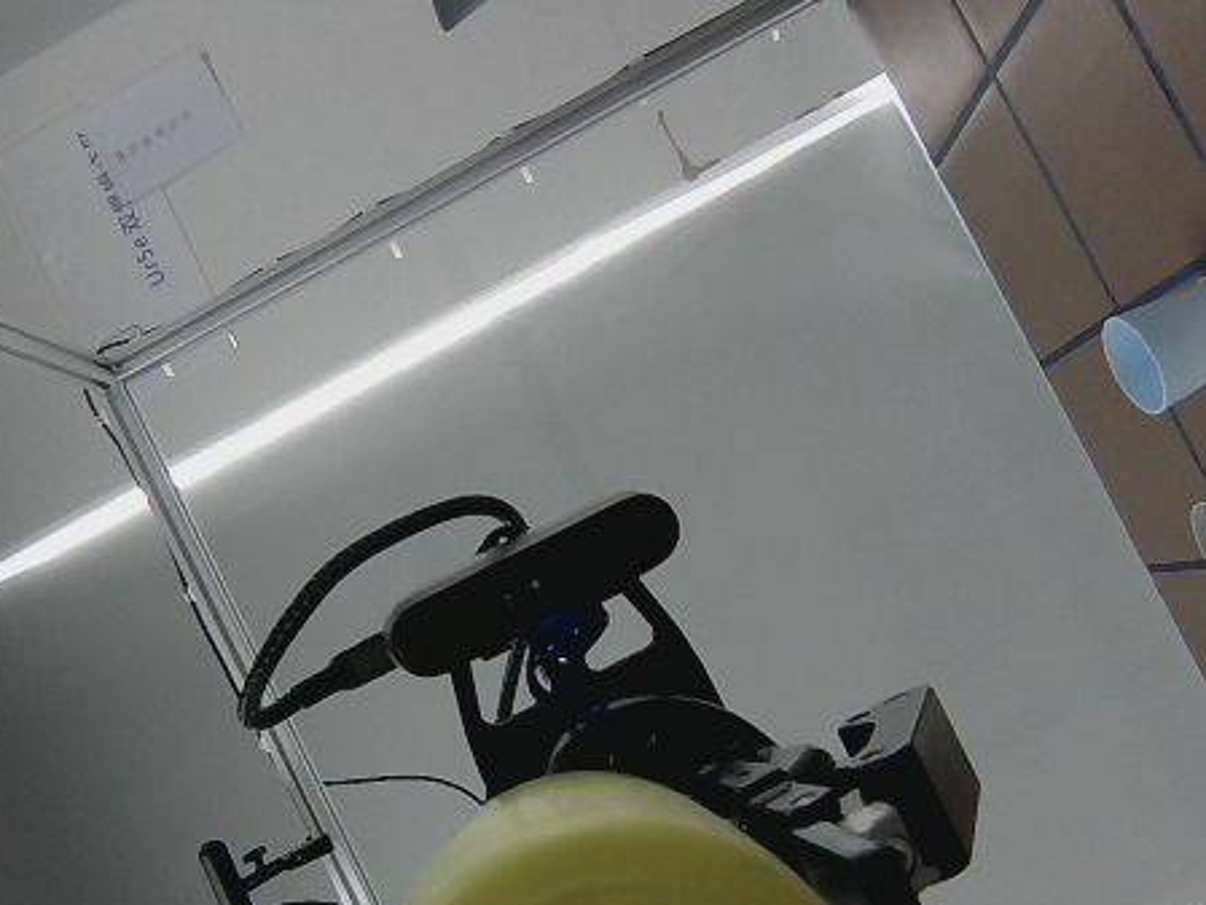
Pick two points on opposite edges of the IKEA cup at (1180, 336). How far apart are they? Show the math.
True size: about 6.6 cm
Opposite edges: (1161, 298), (1203, 382)
Apparent size = sqrt((1203 - 1161)^2 + (382 - 298)^2) = 94 px
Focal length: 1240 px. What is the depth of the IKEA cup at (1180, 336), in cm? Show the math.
Distance from the camera = focal length * true size / apparent size = 1240 * 6.6 / 94 = 87.1 cm
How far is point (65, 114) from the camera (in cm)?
269.0
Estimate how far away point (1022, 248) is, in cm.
121.1
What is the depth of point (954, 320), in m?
2.261
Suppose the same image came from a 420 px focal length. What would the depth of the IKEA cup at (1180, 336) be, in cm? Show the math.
Distance from the camera = focal length * true size / apparent size = 420 * 6.6 / 94 = 29.5 cm
